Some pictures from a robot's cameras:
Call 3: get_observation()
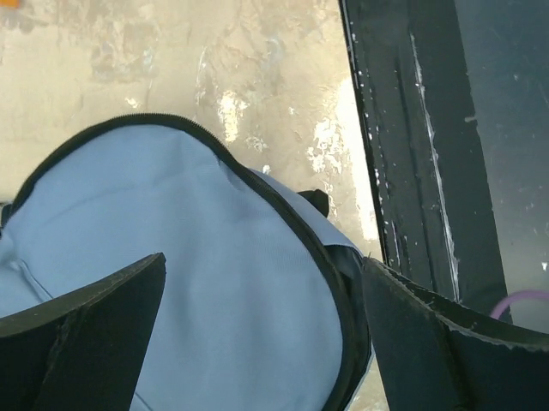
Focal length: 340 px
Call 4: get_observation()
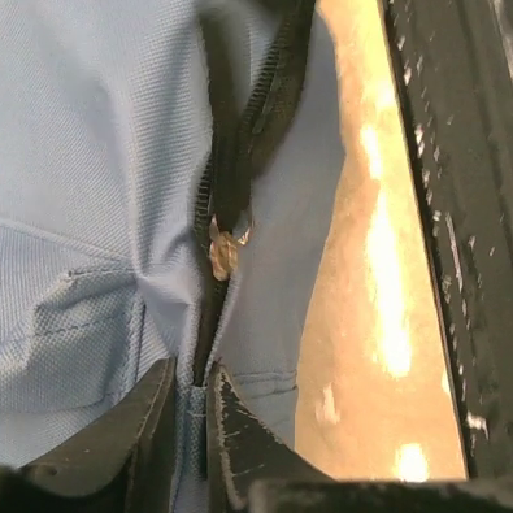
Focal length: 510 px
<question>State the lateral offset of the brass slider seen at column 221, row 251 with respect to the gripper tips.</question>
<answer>right by 0.9 centimetres</answer>
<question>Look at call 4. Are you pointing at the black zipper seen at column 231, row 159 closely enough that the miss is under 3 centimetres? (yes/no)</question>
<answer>no</answer>
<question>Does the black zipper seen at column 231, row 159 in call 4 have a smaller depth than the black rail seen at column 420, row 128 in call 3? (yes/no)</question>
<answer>yes</answer>
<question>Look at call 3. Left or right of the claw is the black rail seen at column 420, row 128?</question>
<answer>right</answer>
